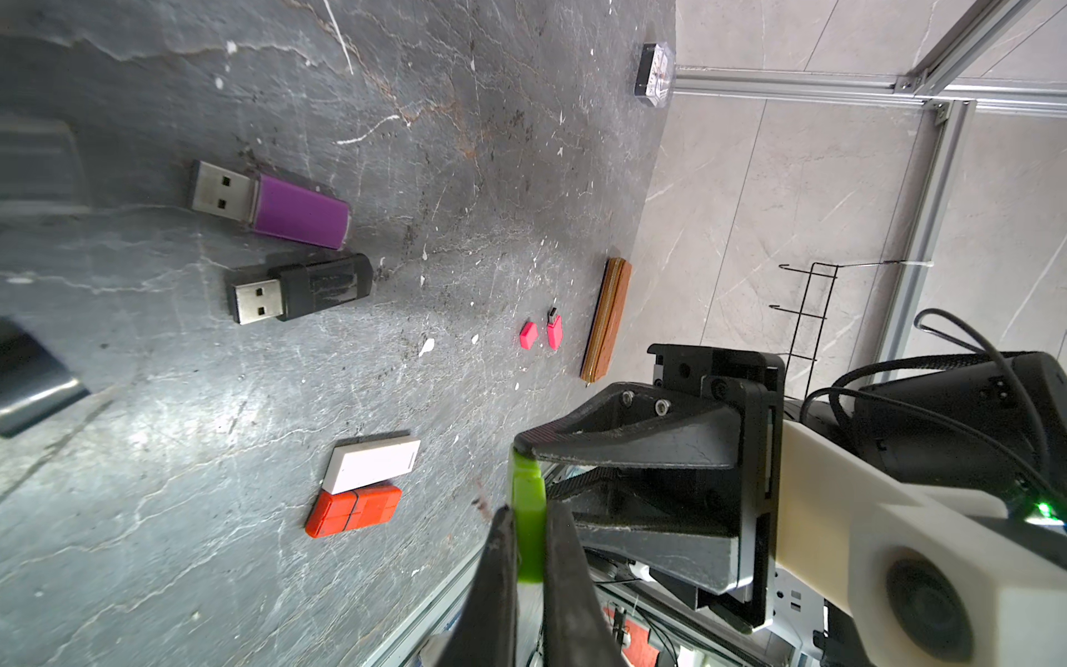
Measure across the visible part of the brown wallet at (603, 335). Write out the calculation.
Physical size ~ 19.3 cm
Edge pixels: (592, 383), (621, 258)
Size in pixels = sqrt((621 - 592)**2 + (383 - 258)**2) = 128 px
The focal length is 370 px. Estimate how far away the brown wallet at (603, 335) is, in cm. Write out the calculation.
Distance from the camera = focal length * physical size / size in pixels = 370 * 19.3 / 128 = 55.8 cm
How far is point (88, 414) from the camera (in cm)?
9.3
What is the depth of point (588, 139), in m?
0.373
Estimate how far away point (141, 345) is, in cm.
9.9
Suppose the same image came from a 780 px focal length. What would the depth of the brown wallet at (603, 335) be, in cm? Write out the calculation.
Distance from the camera = focal length * physical size / size in pixels = 780 * 19.3 / 128 = 117.6 cm
